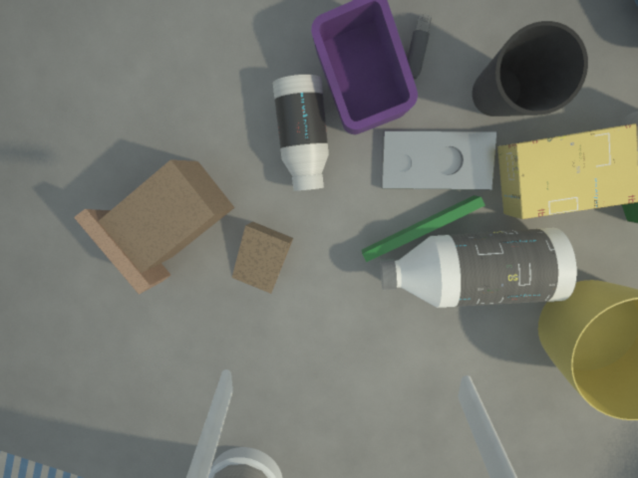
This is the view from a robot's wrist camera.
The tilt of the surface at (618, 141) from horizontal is 0°.
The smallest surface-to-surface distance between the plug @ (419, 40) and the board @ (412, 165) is 49 mm.
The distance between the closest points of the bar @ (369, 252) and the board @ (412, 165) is 6 mm.
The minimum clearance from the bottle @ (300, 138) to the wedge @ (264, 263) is 49 mm.
